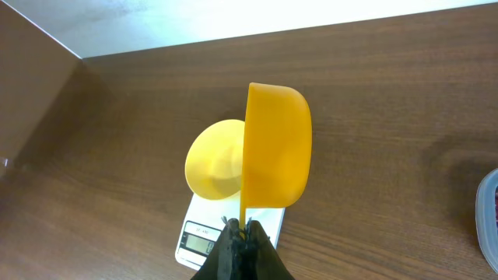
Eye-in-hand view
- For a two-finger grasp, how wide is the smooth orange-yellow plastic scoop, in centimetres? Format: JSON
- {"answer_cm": 2.8}
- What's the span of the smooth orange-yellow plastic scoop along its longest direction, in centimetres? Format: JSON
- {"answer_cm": 5.2}
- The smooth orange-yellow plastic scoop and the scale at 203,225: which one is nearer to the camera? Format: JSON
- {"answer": "smooth orange-yellow plastic scoop"}
